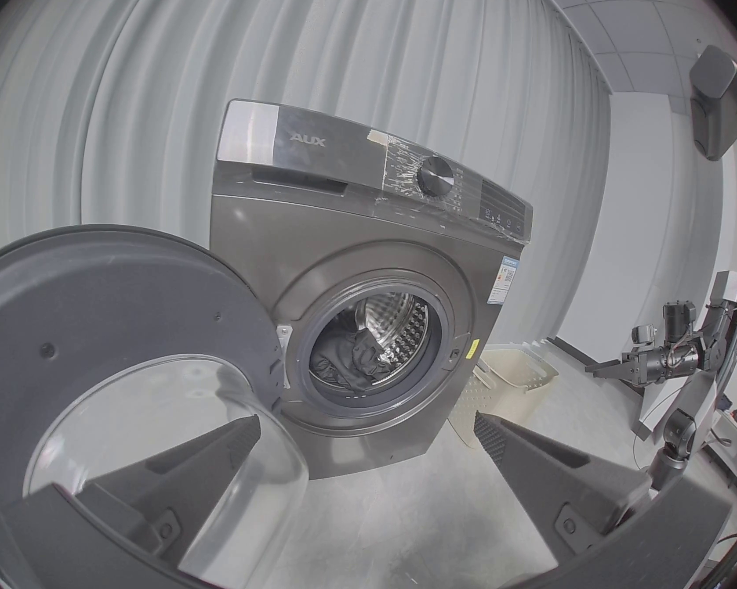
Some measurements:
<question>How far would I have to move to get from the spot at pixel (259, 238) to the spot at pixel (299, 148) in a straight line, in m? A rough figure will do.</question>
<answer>0.12 meters.</answer>
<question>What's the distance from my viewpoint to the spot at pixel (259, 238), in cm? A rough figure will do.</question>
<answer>27 centimeters.</answer>
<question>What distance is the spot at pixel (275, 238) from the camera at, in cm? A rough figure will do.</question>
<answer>28 centimeters.</answer>
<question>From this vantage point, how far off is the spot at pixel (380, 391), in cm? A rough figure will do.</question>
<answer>53 centimeters.</answer>
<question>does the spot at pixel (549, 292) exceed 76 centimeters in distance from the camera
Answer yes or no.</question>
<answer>Yes.</answer>
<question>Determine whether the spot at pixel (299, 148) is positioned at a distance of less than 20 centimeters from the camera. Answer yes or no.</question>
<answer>No.</answer>
